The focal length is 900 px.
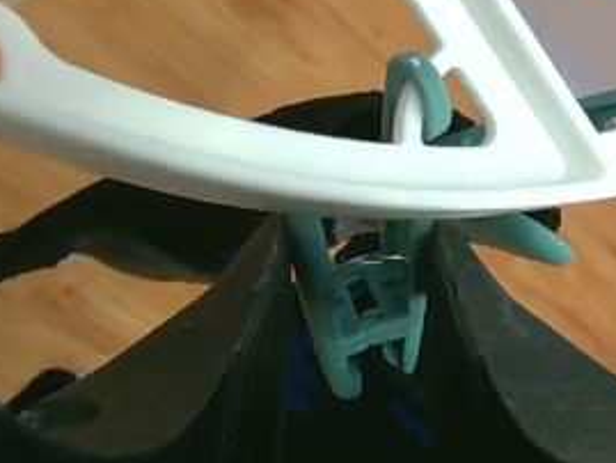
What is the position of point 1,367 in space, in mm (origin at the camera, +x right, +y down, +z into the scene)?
(-174, 76, 534)

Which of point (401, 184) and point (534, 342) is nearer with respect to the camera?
point (534, 342)

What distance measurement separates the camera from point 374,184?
0.119m

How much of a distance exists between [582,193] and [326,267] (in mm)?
40

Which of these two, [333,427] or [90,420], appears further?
[333,427]

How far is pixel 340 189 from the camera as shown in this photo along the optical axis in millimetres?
117

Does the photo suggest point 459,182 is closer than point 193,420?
No

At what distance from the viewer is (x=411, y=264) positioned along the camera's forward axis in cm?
13.8

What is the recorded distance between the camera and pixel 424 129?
13.2 cm

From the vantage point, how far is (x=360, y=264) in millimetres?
141

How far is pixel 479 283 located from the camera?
4.55 inches

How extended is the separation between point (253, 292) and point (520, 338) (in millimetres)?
33

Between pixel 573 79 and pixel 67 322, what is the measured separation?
0.587 m

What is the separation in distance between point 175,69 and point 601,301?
53.8 cm

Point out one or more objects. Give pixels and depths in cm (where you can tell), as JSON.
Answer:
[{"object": "teal clip", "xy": [356, 335], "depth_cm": 14.4}, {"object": "hanger", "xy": [76, 106]}]

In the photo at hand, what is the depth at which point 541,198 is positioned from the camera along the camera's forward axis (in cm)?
12.9

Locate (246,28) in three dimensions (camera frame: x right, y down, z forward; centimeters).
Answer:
(-4.6, -15.4, 67.0)

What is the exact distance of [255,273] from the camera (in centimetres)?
11.9
